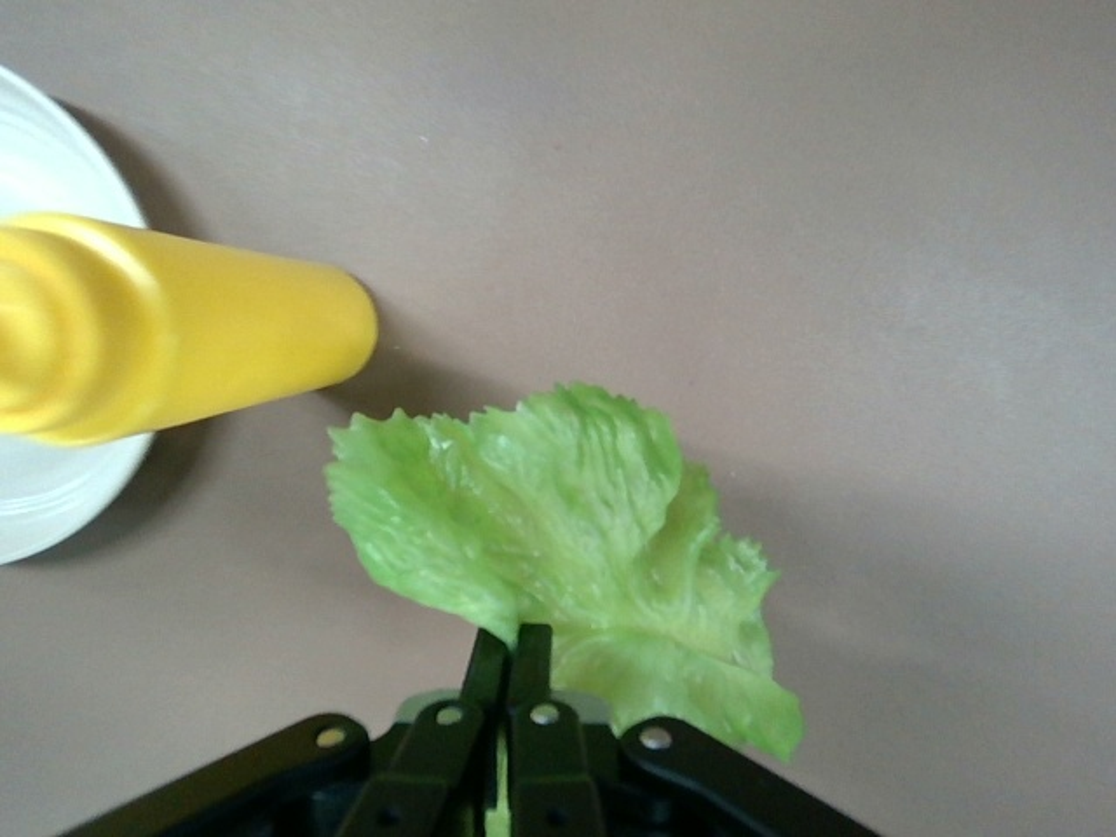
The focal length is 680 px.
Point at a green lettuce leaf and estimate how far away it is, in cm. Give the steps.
Location: (560, 513)
Opposite edges: (388, 418), (770, 650)
Size in pixels = sqrt((770 - 388)^2 + (650 - 418)^2) = 447 px
Real size ≈ 11.0 cm
Depth = focal length * real size / size in pixels = 680 * 11.0 / 447 = 16.7 cm
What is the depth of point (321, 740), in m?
0.108
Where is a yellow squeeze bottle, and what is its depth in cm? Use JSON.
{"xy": [136, 330], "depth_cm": 13.1}
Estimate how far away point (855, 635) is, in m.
0.266
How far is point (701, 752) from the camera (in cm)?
10.6
